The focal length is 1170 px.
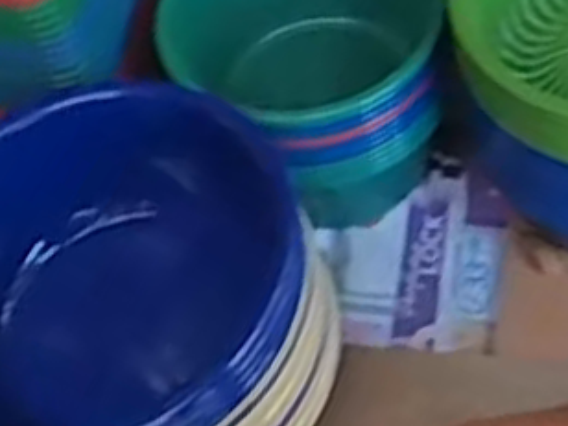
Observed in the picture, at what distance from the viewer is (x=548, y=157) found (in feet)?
3.058

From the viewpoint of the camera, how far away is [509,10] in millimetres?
1075

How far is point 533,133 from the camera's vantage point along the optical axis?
35.72 inches

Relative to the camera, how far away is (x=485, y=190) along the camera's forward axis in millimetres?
1190

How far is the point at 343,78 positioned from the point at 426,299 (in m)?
0.236

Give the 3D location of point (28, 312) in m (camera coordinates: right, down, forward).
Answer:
(-0.373, 0.146, 1.781)

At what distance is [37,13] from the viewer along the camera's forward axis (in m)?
0.965

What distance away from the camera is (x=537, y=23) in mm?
1068

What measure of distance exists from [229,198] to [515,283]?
12.28 inches

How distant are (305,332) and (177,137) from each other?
18.4cm

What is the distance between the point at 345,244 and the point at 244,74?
7.78 inches

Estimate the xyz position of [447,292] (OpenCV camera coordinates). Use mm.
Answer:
(158, 77, 1124)

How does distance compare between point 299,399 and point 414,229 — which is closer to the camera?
point 299,399

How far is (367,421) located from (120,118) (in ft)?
1.093

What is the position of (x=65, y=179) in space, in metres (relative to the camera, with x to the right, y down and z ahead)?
(-0.169, -0.026, 0.935)

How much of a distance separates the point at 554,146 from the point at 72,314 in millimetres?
1038

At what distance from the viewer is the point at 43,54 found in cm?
100.7

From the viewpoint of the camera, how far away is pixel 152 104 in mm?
936

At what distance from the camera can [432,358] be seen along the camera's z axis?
1.052m
